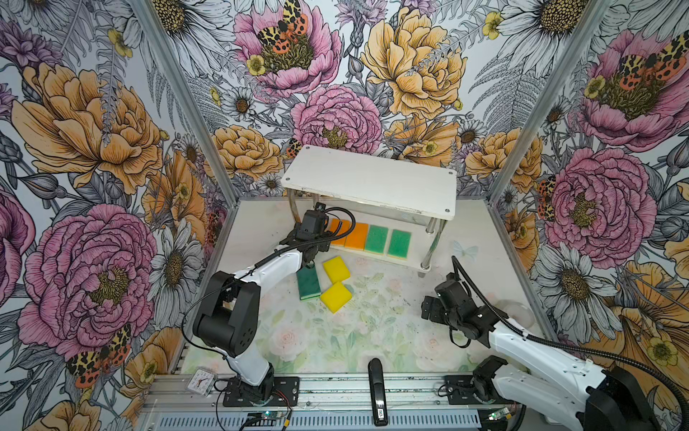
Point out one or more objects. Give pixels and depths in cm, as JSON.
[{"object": "aluminium front rail", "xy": [416, 402], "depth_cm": 73.8}, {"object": "yellow sponge block", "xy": [337, 270], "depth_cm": 99.2}, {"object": "yellow sponge flat", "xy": [337, 295], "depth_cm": 93.4}, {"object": "black stapler", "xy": [376, 373], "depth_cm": 74.9}]
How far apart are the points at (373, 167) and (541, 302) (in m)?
0.769
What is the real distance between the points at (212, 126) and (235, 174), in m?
0.225
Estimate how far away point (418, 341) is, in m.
0.841
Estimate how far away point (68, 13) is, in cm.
55.0
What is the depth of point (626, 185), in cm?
67.6
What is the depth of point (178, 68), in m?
0.850
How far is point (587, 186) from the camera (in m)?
0.787
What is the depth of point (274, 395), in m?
0.738
